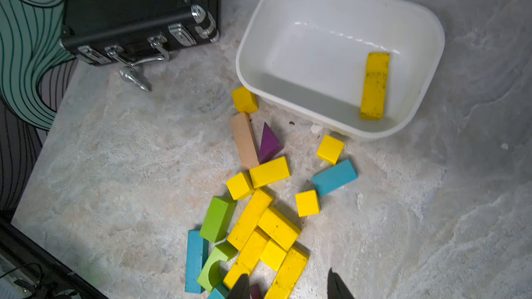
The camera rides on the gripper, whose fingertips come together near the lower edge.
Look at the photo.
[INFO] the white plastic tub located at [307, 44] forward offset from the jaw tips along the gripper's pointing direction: 12.5 inches
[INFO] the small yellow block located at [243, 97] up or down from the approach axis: up
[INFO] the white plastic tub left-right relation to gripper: right
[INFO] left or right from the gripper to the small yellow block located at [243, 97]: left
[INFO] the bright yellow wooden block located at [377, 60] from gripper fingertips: 12.3 inches
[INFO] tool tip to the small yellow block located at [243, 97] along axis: 10.4 inches
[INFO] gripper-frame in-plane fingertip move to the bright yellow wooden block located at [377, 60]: 5.3 inches to the right, then 3.8 inches up
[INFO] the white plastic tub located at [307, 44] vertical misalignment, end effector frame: 4.7 inches up
